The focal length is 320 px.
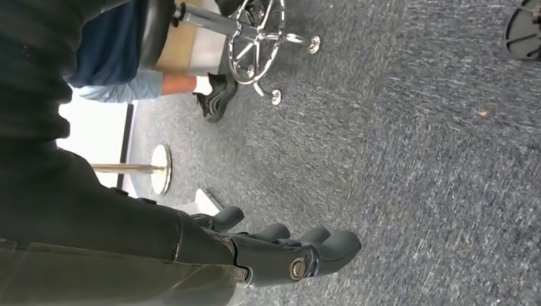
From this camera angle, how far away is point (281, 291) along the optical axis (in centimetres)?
106.3

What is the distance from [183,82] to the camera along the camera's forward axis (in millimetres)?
1386

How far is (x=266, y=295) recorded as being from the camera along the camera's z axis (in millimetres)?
1132

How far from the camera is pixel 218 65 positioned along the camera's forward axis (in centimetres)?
147.3
